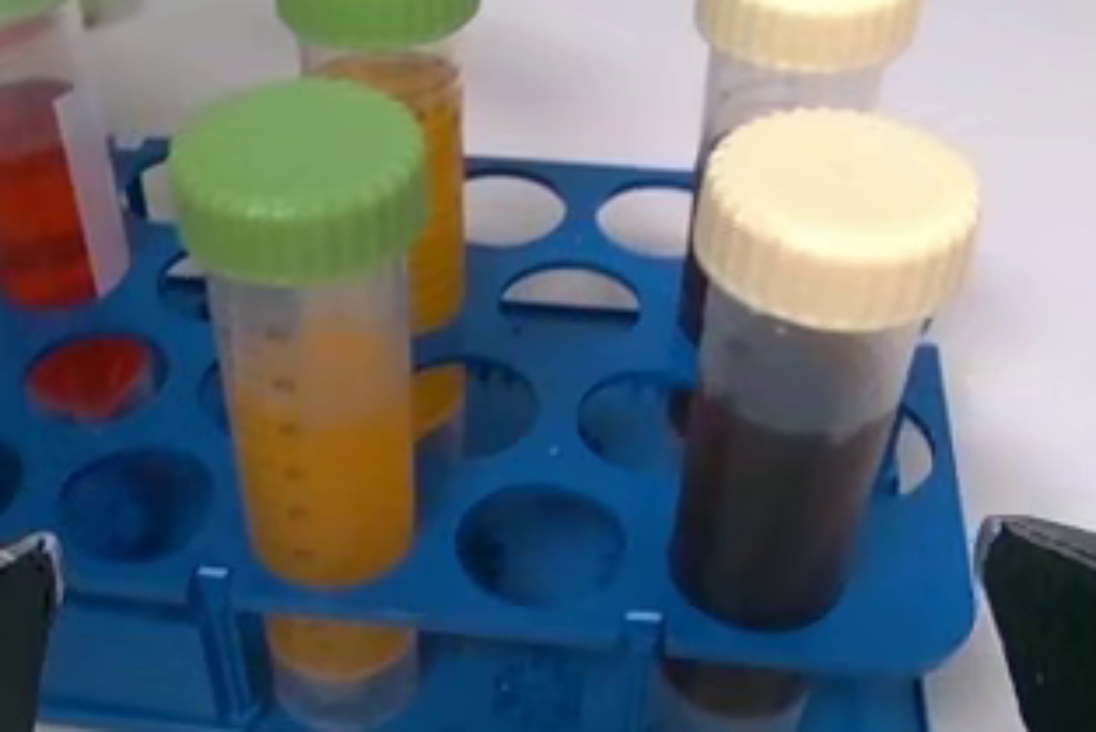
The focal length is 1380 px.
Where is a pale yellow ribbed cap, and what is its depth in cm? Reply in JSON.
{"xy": [838, 222], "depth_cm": 17.2}
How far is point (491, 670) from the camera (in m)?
0.25
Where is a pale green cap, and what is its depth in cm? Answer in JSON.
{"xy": [299, 180], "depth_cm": 17.7}
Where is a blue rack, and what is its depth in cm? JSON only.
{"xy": [145, 670], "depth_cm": 24.0}
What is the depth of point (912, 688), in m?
0.25
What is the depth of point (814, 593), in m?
0.21
